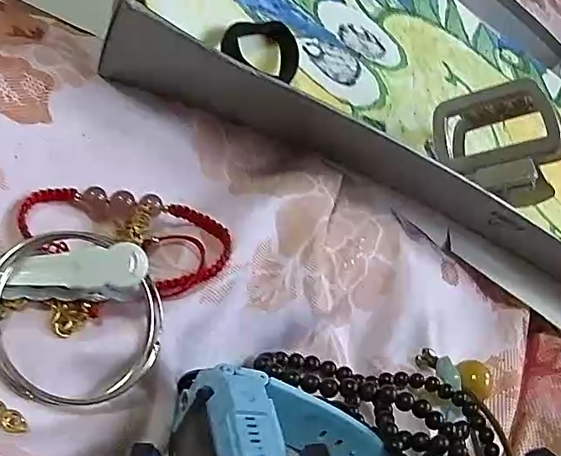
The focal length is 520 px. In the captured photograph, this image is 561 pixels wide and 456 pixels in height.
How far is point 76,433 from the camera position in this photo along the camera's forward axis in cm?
11.2

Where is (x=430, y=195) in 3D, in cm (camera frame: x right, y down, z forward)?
(6.4, -1.5, 21.6)

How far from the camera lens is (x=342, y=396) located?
0.484 feet

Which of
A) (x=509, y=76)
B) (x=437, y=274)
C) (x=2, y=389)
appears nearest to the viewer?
(x=2, y=389)

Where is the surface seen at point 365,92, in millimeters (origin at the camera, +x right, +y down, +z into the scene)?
(42, -67, 245)

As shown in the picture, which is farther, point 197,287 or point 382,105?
point 382,105

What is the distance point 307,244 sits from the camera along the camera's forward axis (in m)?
0.175

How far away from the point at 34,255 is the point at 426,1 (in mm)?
323

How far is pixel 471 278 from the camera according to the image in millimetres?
238

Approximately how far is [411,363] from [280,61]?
0.133m

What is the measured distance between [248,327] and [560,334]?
0.664 feet

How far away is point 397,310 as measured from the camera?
19.4 centimetres

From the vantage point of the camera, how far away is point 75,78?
166 mm

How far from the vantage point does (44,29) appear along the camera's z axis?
17.2cm

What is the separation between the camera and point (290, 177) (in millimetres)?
188

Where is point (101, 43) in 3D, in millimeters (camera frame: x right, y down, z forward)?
(-66, -73, 182)

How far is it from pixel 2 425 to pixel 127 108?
0.114 metres

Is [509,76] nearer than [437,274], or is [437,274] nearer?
[437,274]

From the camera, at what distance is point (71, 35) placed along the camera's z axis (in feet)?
0.577

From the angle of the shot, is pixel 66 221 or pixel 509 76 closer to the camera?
pixel 66 221

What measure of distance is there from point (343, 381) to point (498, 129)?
0.747 feet

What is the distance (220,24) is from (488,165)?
12.9 cm

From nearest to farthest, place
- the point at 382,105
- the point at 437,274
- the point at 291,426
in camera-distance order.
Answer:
the point at 291,426
the point at 437,274
the point at 382,105
